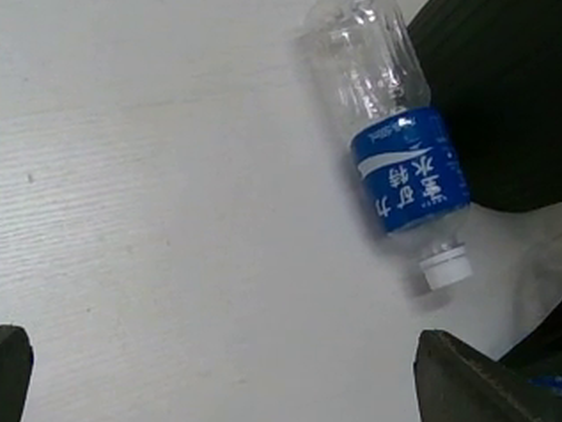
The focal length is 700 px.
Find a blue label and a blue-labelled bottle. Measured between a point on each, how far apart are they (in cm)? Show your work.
Blue label: at (405, 153), depth ≈ 44.1 cm
Blue-labelled bottle: at (360, 54), depth ≈ 46.6 cm
Gap in the image plane ≈ 7.5 cm
Depth gap = 46.6 - 44.1 = 2.5 cm
Total distance = sqrt(gap in the image plane^2 + depth gap^2) = sqrt(7.5^2 + 2.5^2) = 7.9 cm
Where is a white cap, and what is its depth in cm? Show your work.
Location: (447, 266)
Opposite edges: (425, 276), (468, 259)
Apparent span = sqrt((468 - 425)^2 + (276 - 259)^2) = 46 px
Actual span ≈ 2.9 cm
Distance = focal length * actual span / apparent span = 700 * 2.9 / 46 = 44.1 cm
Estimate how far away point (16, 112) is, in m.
0.415
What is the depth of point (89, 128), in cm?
42.9
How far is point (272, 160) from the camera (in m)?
0.470
